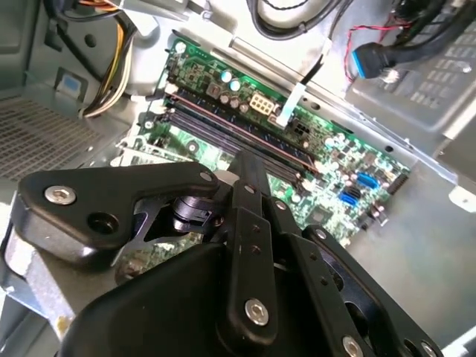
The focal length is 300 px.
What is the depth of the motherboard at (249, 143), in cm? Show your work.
Real size ≈ 23.3 cm
Opposite edges: (160, 102), (385, 206)
Size in pixels = √((385 - 160)² + (206 - 102)²) = 248 px
Depth = focal length · real size / size in pixels = 300 · 23.3 / 248 = 28.2 cm
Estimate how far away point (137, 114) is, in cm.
27.2
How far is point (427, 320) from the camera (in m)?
0.208
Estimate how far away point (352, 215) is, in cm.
30.4
